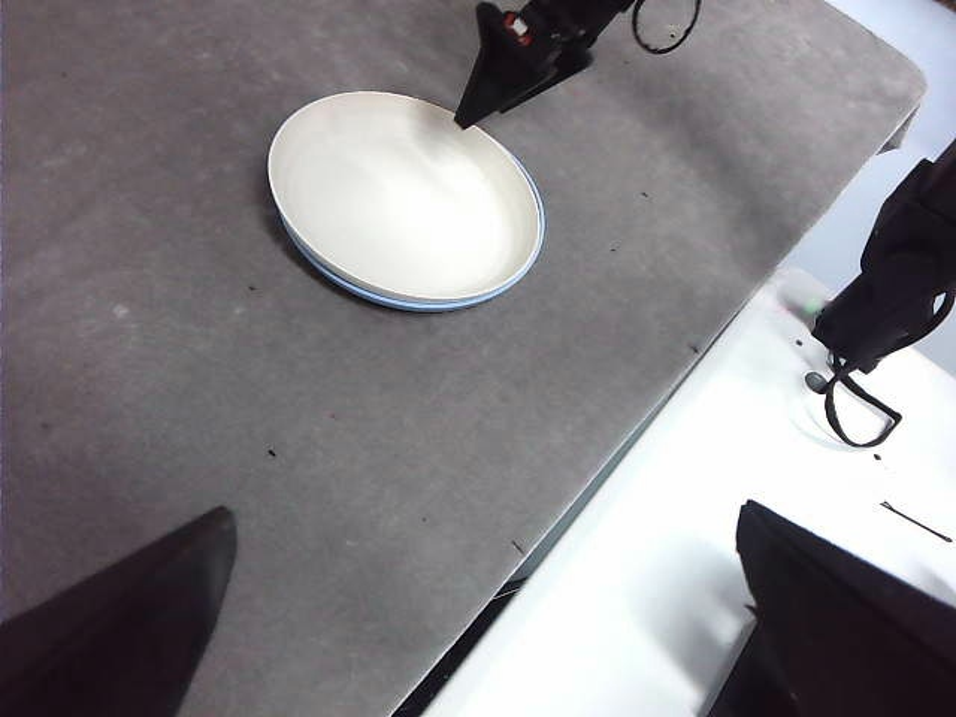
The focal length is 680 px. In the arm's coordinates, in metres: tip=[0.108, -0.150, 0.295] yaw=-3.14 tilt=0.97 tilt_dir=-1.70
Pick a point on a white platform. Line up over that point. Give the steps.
White platform: at (625, 626)
Going straight down, the gripper lands: below the picture
Offset right in the picture ≈ 0.136 m
Offset up in the picture ≈ 0.054 m
Picture right, in the arm's axes = (cos(yaw), sin(yaw)) = (cos(-3.14), sin(-3.14)) = (-1.000, -0.002)
Picture up, in the arm's axes = (-sin(yaw), cos(yaw)) = (0.002, -1.000)
Move = offset right * picture right + offset up * picture up = 0.136 * (-1.000, -0.002) + 0.054 * (0.002, -1.000) = (-0.136, -0.054) m
New position = tip + move = (0.108, -0.150) + (-0.136, -0.054) = (-0.028, -0.204) m
Length of the move = sqrt((-0.136)^2 + (-0.054)^2) = 0.146 m
Lined up before moving (within 0.02 m)? 0.146 >= 0.02, so no
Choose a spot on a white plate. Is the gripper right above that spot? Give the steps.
White plate: at (410, 205)
Going straight down, the gripper lands: below the picture
Offset right in the picture ≈ -0.014 m
Offset up in the picture ≈ 0.353 m
Picture right, in the arm's axes = (cos(yaw), sin(yaw)) = (cos(-3.14), sin(-3.14)) = (-1.000, -0.002)
Picture up, in the arm's axes = (-sin(yaw), cos(yaw)) = (0.002, -1.000)
Move = offset right * picture right + offset up * picture up = -0.014 * (-1.000, -0.002) + 0.353 * (0.002, -1.000) = (0.015, -0.353) m
New position = tip + move = (0.108, -0.150) + (0.015, -0.353) = (0.123, -0.503) m
Length of the move = sqrt(0.015^2 + (-0.353)^2) = 0.353 m
Lined up (within 0.02 m)? 0.353 >= 0.02, so no
